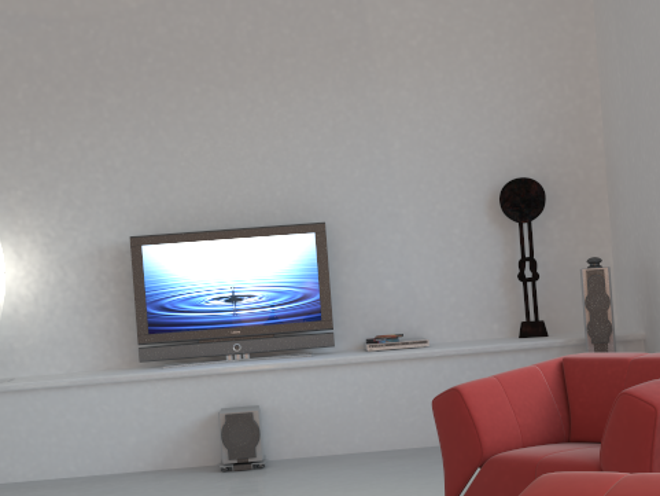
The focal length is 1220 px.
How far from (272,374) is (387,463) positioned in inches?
41.0

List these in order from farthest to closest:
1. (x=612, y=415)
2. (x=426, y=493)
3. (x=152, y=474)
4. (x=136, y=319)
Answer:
(x=136, y=319) → (x=152, y=474) → (x=426, y=493) → (x=612, y=415)

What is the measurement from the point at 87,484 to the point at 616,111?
4.36m

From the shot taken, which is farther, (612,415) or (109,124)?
(109,124)

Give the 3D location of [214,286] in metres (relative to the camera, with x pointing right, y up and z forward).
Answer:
(-0.80, -0.27, 8.44)

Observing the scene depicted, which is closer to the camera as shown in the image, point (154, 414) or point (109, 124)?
point (154, 414)

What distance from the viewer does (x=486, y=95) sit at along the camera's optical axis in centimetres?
881

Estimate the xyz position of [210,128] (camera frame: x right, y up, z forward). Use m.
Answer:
(-0.85, 0.85, 8.71)

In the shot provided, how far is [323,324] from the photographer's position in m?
8.47

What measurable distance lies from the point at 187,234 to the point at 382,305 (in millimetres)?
1485

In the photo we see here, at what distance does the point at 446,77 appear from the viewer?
8.80m

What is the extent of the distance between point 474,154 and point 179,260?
2.25 meters

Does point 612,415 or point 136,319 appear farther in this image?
point 136,319

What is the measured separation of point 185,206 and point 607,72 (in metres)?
3.14

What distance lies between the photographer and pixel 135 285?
8.41 m

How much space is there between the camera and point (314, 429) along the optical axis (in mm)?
8098

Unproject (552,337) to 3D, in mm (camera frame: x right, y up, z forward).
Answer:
(1542, -619, 8407)

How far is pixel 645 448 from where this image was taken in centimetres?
456

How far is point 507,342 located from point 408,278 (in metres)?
0.94

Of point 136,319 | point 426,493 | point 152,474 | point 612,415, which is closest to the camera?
point 612,415

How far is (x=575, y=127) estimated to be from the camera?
8841 millimetres

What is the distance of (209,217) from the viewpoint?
342 inches

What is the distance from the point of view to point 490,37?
8.83 m
